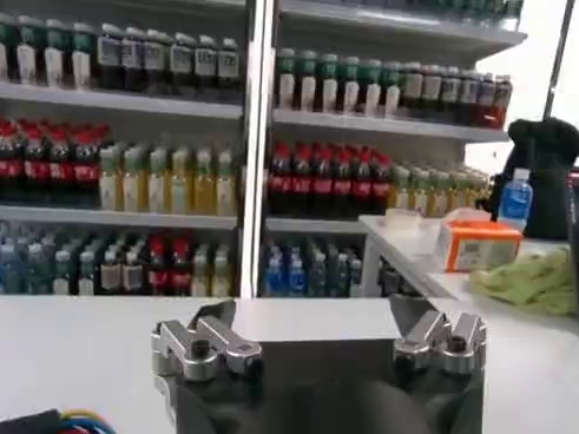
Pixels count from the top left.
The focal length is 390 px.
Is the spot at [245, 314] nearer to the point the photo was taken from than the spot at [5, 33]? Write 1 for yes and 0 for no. 1
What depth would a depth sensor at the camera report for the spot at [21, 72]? 1182 millimetres
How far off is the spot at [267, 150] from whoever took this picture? 1195 millimetres
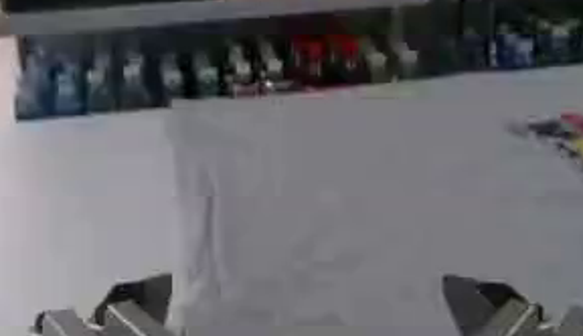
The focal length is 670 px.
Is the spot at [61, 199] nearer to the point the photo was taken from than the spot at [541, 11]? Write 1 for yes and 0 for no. 1
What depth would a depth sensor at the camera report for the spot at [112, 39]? 1491 millimetres
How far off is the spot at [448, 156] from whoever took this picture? 488 millimetres
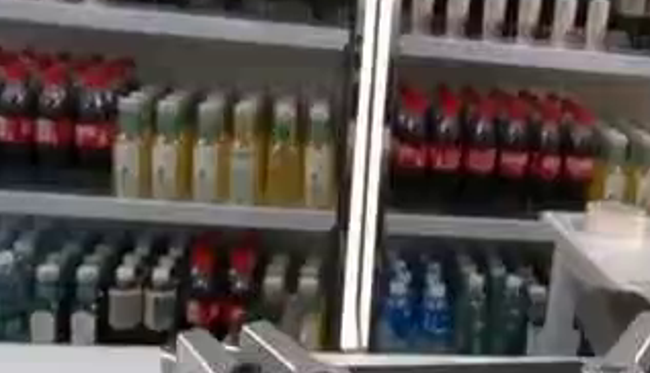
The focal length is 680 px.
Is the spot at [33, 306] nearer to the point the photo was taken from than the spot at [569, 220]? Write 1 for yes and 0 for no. 0
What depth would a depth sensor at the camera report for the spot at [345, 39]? 1332 millimetres
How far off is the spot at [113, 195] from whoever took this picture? 1381 millimetres
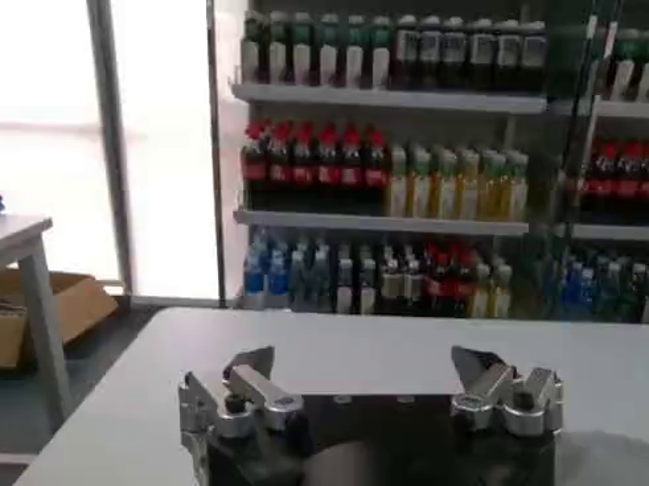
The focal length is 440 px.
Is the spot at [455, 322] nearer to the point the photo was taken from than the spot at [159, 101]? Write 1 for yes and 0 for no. 1
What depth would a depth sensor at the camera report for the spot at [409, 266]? 1372 millimetres
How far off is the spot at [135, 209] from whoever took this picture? 2003 millimetres
